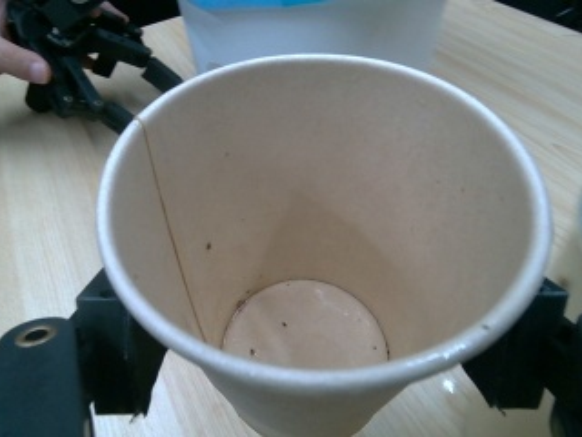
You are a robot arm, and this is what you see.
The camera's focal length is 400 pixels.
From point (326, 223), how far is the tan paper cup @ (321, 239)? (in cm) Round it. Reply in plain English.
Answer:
Roughly 1 cm in a straight line.
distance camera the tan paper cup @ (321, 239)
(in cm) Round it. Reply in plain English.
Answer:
Roughly 14 cm.
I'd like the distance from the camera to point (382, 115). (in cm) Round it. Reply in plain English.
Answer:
Somewhere near 9 cm.
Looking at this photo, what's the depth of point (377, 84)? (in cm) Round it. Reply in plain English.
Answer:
Point (377, 84) sits about 9 cm away.
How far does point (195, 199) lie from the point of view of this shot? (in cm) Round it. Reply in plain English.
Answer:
I'd say 9 cm.
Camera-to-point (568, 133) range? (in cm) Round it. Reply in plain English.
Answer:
Looks like 33 cm.
